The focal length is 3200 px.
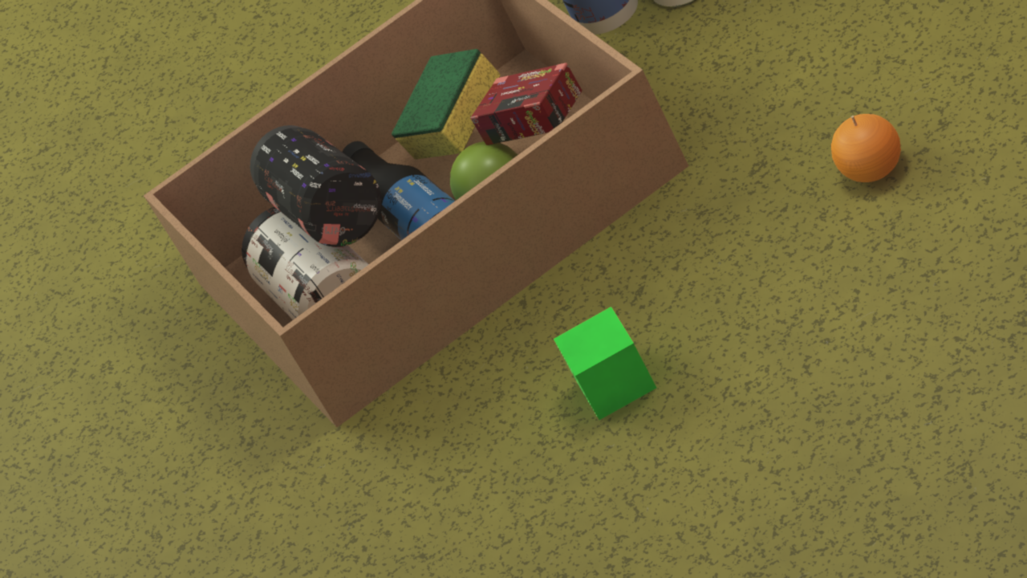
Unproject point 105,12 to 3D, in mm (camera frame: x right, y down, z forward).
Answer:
(-445, -301, 3483)

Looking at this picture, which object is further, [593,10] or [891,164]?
[593,10]

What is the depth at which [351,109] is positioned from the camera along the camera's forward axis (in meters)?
3.06

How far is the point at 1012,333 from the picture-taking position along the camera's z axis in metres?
2.59

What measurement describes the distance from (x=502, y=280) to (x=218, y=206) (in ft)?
1.08

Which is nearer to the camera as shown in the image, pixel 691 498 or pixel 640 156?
pixel 691 498

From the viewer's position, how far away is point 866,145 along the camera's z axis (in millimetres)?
2755

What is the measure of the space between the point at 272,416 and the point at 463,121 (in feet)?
1.07

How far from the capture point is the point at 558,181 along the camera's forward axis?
2840 millimetres

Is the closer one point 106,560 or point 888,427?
point 888,427

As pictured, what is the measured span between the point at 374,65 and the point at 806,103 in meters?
0.43

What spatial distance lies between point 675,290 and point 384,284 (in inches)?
10.00

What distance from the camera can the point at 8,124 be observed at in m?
3.40

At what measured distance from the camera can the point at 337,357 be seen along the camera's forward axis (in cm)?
280.5

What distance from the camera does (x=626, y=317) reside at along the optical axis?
2792 millimetres

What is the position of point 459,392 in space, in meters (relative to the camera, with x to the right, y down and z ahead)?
(-0.048, 0.091, 2.807)

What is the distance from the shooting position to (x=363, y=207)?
285.2 cm
